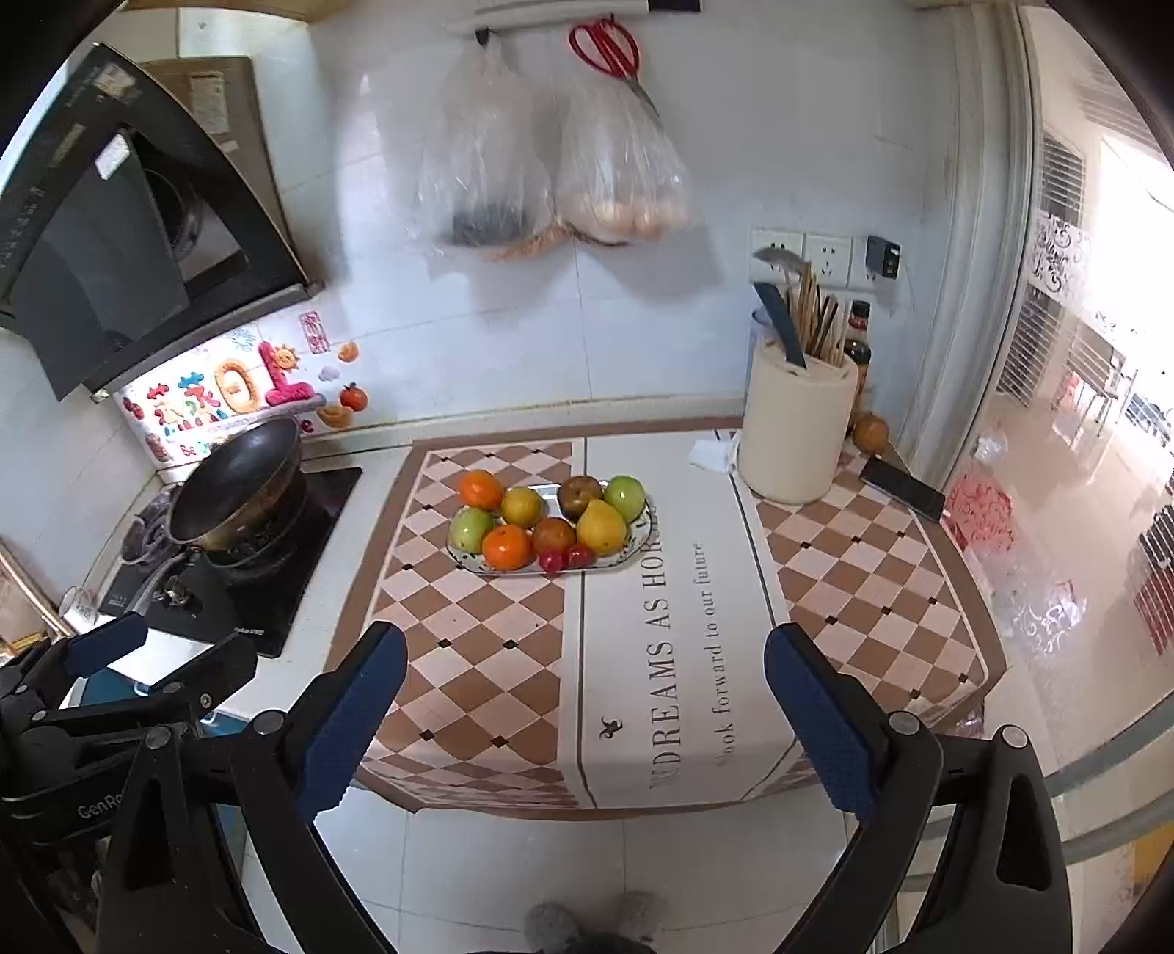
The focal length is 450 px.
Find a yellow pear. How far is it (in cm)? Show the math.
Position in the image: (601, 528)
Edges: (582, 513), (622, 546)
Size in the image = √((622 − 582)² + (546 − 513)²) = 52 px
True size ≈ 6.3 cm
Depth = focal length × true size / size in the image = 450 × 6.3 / 52 = 54.5 cm
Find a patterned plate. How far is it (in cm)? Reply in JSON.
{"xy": [637, 531], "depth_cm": 58.9}
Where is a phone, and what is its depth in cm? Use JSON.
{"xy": [882, 475], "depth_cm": 62.8}
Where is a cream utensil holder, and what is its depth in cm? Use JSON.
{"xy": [797, 412], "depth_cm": 52.0}
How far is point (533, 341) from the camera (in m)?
0.70
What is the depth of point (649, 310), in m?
0.66
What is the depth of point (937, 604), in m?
0.45
